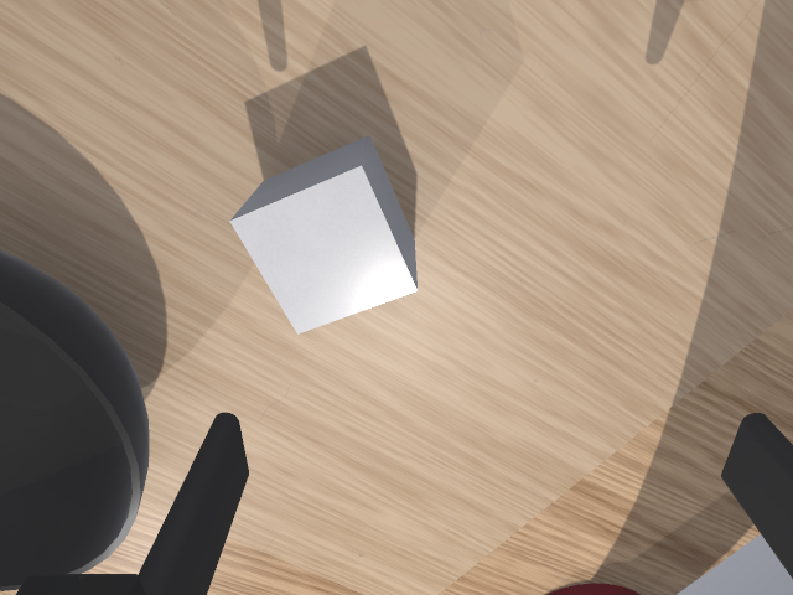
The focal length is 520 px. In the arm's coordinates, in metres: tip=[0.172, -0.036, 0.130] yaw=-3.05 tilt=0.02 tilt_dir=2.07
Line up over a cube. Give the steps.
Cube: pixel (330, 237)
Where the gripper would land: (445, 242)
Error right in the image: about -0.041 m
Error up in the image: about 0.021 m
Image right, in the arm's axes = (cos(yaw), sin(yaw)) = (cos(-3.05), sin(-3.05)) = (-0.996, -0.091)
Image up, in the arm's axes = (-sin(yaw), cos(yaw)) = (0.091, -0.996)
Move = error right * image right + error up * image up = -0.041 * (-0.996, -0.091) + 0.021 * (0.091, -0.996) = (0.043, -0.017) m
Goal = tip + move = (0.172, -0.036) + (0.043, -0.017) = (0.215, -0.053) m
Length of the move = sqrt(0.043^2 + (-0.017)^2) = 0.046 m
Lined up before moving (within 0.02 m)? 0.046 >= 0.02, so no
